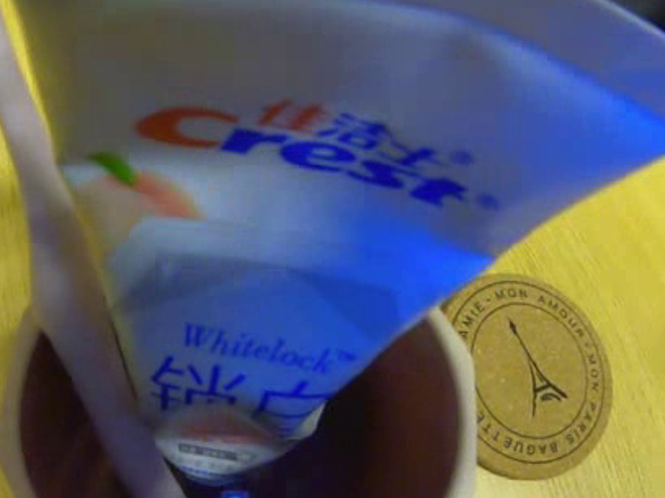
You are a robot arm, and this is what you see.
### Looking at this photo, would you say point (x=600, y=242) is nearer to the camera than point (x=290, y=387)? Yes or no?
no

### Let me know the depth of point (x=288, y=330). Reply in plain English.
Approximately 0.061 m.

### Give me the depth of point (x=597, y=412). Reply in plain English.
0.205 m, roughly.

